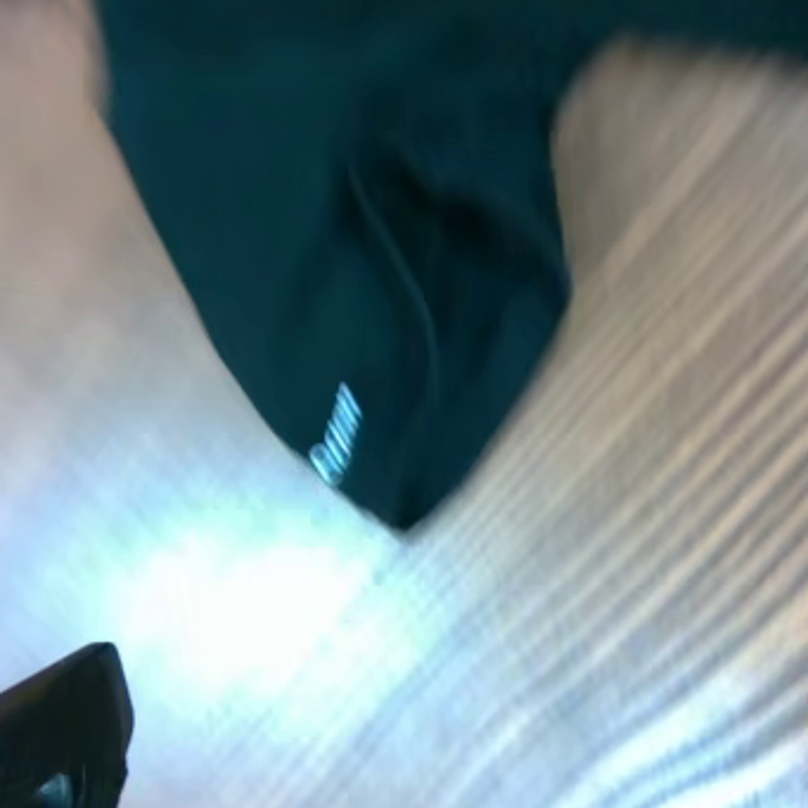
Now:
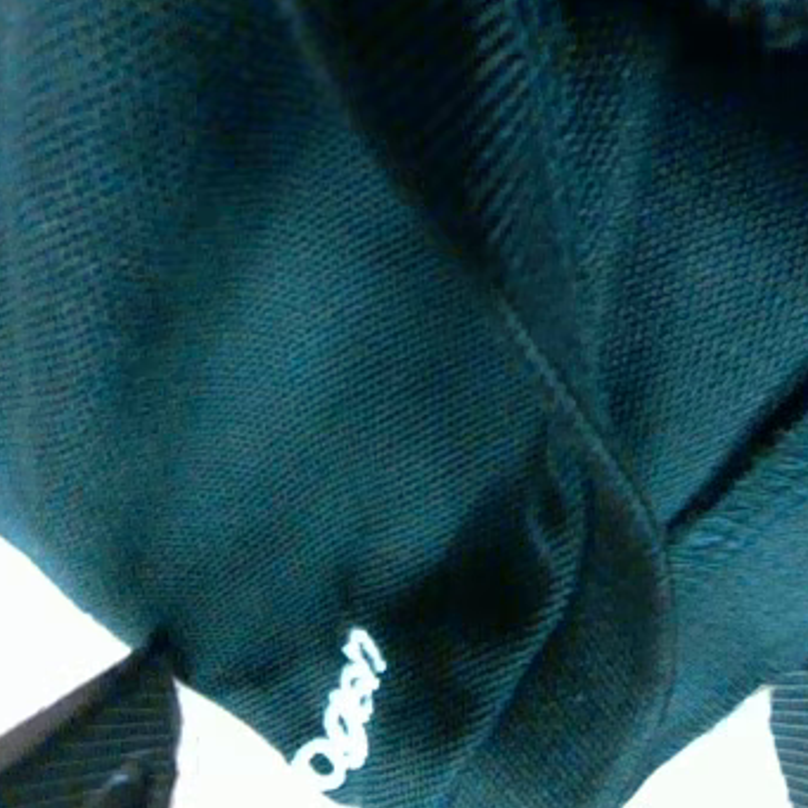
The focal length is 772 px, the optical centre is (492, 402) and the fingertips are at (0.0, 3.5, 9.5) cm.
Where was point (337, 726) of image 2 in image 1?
[330, 438]
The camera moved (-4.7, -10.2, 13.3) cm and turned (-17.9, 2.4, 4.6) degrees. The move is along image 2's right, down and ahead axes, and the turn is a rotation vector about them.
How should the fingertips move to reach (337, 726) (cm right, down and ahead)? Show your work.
Same point in image 1: (330, 438)
Lens distortion: small
Without the rotation = (330, 438) rotated by (17.9, -2.4, -4.6) degrees = (283, 206)
Disparity in y = 206 − 726 = -520 px
Pixels from centre = 206 − 402 = -196 px
Depth = (focal length × move down − pixels from centre × move ahead) ÷ disparity = (772 × (-10.2) − (-196) × 13.3) ÷ (-520) = (-7874.4 − (-2606.8)) ÷ (-520) = -5267.6 ÷ (-520) = 10.1 cm
Right of the camera = (x − centre x) × depth ÷ focal length = (337 − 492) × 10.1 ÷ 772 = -2.0 cm
Down from the camera = (y − centre y) × depth ÷ focal length = (726 − 402) × 10.1 ÷ 772 = 4.2 cm
Offset = (right, down, depth) − fingertips = (-2.0, 4.2, 10.1) − (0.0, 3.5, 9.5) = (-2.0, 0.7, 0.6) cm
If I closed now, would that point be between the fingertips? maybe
